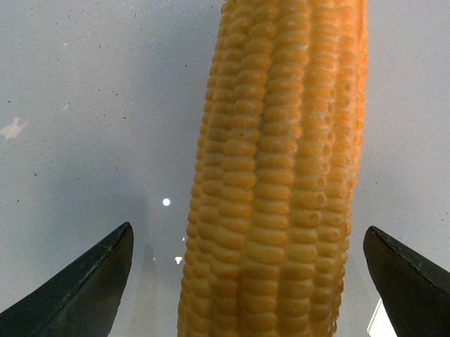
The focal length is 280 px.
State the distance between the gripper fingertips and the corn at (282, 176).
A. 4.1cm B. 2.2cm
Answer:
A. 4.1cm
